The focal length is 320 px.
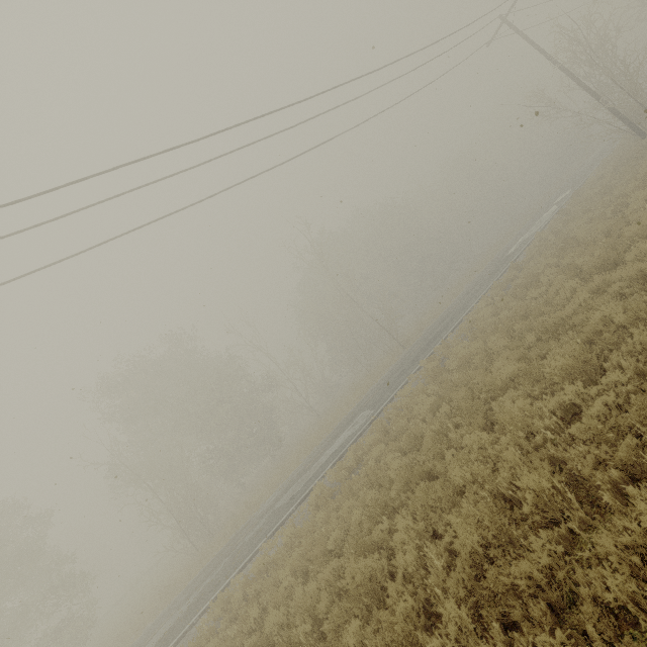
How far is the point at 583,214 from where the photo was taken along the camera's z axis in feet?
50.9

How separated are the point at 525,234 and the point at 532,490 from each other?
28.4m

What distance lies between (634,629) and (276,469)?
27022 mm

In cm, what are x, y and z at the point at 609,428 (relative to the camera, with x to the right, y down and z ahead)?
(447, 164, 507)

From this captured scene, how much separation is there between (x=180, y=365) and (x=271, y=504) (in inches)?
831

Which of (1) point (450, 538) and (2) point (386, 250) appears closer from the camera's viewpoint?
(1) point (450, 538)

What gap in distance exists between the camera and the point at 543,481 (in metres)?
4.34

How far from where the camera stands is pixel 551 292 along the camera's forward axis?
10.5 metres

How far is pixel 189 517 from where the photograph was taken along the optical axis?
78.1 ft

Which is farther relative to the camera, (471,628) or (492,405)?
(492,405)

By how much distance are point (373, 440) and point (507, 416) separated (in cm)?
639

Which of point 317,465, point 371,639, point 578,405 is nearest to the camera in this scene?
point 371,639

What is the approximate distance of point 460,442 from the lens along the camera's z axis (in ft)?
25.5

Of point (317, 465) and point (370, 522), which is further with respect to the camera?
point (317, 465)

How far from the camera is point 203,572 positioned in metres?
17.0

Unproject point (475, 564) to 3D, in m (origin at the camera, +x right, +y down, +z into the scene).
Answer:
(2.20, 3.48, 4.67)

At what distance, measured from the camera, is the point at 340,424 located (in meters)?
21.9

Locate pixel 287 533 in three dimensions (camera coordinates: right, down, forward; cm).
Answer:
(-122, 713, 1100)

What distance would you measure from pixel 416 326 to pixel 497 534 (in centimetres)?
3067

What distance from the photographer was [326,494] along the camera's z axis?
11336 mm

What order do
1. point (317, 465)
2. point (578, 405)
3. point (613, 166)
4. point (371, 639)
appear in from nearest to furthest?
1. point (371, 639)
2. point (578, 405)
3. point (317, 465)
4. point (613, 166)

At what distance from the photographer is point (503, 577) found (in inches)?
146
